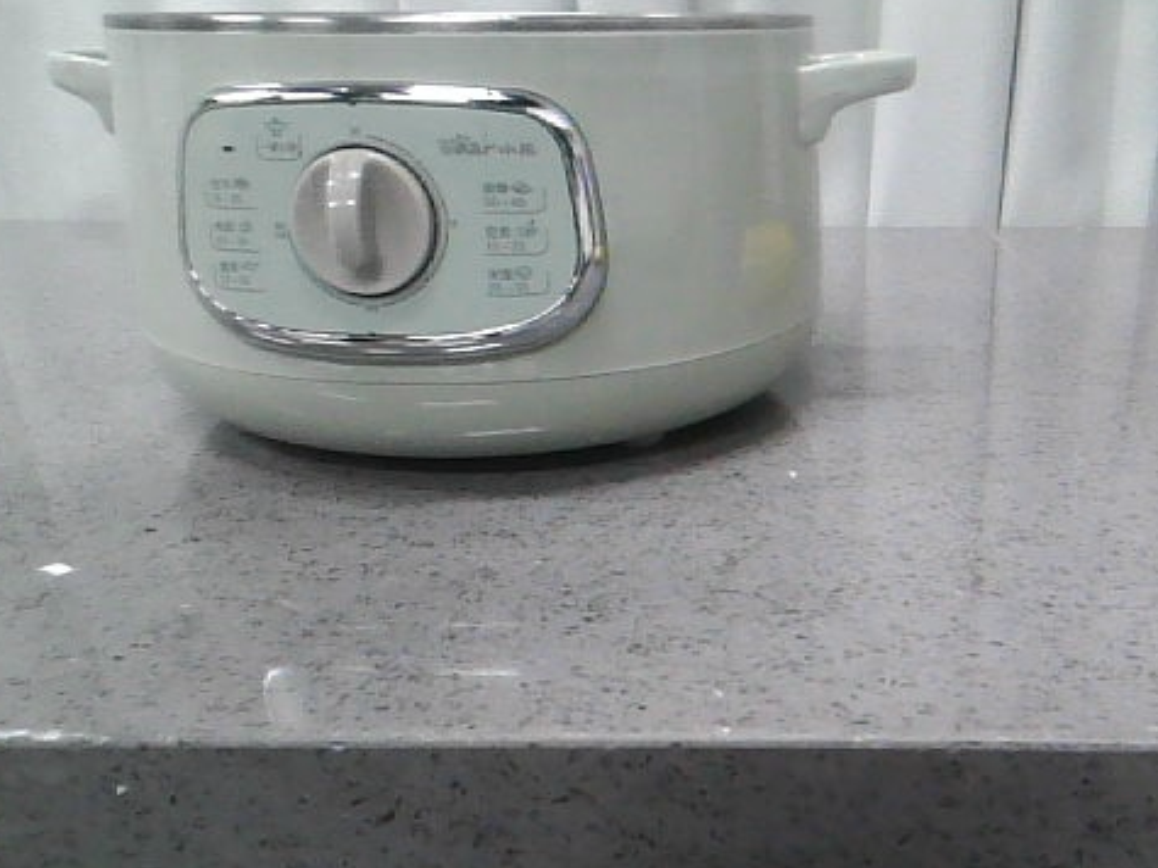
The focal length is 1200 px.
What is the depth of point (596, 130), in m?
0.337
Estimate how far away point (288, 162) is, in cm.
32.7
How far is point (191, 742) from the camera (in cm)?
25.2
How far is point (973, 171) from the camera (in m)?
0.815
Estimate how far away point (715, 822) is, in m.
0.258
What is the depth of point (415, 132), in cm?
32.1
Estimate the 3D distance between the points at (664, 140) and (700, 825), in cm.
20.1
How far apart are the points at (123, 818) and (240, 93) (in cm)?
19.8
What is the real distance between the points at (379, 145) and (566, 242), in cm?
5.5
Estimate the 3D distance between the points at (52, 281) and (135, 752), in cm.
74.5
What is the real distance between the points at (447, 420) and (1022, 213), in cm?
58.8
